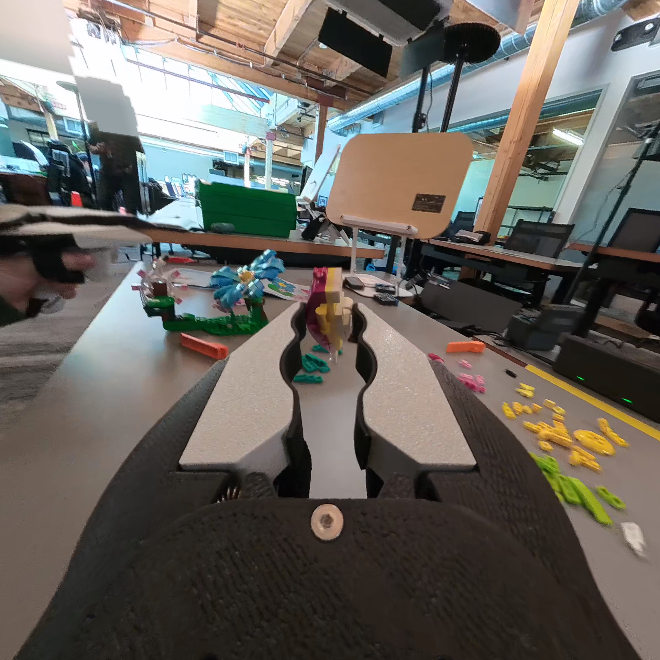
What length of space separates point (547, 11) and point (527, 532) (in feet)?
12.064

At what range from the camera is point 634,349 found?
78.90 inches

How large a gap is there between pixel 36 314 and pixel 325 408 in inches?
13.14

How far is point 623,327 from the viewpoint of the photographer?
235.0 cm

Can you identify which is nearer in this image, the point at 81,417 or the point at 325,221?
the point at 81,417

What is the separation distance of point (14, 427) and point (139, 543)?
26.0cm

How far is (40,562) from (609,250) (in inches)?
72.32

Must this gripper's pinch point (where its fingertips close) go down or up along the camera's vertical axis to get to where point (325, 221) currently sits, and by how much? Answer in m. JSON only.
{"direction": "up", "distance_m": 0.360}

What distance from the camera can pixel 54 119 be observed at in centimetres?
462.6

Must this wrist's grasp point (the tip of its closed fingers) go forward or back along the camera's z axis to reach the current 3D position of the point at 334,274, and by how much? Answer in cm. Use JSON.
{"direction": "back", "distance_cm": 2.3}

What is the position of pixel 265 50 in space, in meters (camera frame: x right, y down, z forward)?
(-1.154, -5.011, 4.956)

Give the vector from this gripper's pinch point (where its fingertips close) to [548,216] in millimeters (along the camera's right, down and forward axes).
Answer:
(2653, -1364, 3214)

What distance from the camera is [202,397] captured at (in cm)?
8.1

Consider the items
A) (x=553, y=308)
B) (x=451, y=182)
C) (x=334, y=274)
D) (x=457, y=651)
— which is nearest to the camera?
(x=457, y=651)

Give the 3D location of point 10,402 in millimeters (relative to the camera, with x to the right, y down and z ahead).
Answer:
(-1280, 288, 1109)

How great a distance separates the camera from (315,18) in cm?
405.6

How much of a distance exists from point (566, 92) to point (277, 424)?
189.86 inches

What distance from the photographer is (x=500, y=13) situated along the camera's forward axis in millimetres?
2147

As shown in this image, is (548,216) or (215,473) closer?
(215,473)

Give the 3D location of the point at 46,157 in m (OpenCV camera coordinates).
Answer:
(-3.755, -2.292, 3.674)

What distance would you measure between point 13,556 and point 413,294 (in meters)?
0.781

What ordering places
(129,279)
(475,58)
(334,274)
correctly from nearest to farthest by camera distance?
(334,274) → (129,279) → (475,58)

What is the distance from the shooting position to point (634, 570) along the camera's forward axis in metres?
0.173

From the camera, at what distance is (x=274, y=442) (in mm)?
69

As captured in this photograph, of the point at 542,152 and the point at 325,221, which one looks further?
the point at 542,152

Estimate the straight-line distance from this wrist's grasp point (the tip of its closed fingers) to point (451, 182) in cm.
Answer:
62.3

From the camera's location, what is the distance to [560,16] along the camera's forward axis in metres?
2.091
